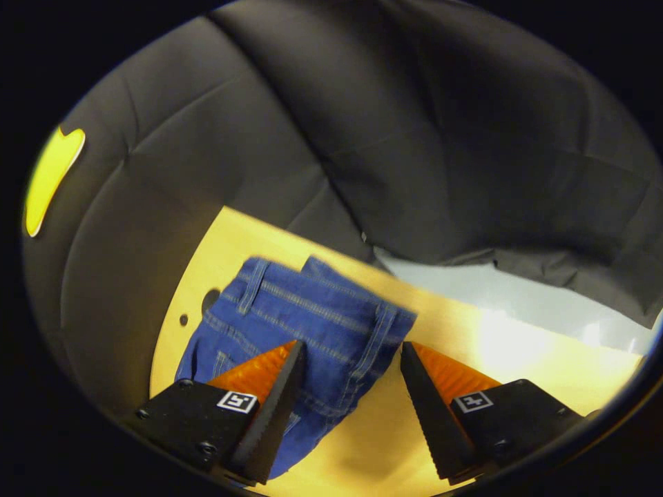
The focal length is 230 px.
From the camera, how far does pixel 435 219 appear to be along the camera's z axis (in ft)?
1.677

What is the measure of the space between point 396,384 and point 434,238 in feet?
1.735

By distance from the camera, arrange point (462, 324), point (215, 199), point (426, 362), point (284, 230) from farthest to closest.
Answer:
1. point (284, 230)
2. point (215, 199)
3. point (462, 324)
4. point (426, 362)

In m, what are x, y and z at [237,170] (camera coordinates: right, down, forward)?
(-0.170, -0.158, 0.353)

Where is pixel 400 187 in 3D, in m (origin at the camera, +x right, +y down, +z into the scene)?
(0.152, -0.155, 0.458)

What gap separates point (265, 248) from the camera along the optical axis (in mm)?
272

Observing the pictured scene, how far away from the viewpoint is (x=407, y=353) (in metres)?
0.117

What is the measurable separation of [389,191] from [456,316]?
0.398 meters

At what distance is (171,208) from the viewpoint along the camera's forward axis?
281mm

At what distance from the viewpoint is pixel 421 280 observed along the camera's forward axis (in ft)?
2.634

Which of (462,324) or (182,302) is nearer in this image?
(462,324)

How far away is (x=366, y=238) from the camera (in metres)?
0.731

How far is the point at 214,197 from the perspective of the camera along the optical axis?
0.342m

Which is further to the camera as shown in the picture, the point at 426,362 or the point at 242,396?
the point at 426,362

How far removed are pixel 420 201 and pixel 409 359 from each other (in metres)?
0.450

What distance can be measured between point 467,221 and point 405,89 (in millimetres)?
374

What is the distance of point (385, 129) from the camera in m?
0.336

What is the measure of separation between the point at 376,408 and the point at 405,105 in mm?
449

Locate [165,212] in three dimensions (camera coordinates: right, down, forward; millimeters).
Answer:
(-263, -65, 273)

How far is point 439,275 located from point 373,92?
741mm

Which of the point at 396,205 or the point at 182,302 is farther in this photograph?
the point at 396,205

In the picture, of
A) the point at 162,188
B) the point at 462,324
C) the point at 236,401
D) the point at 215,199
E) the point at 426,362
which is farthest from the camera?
the point at 215,199

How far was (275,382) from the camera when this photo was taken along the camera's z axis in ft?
0.281
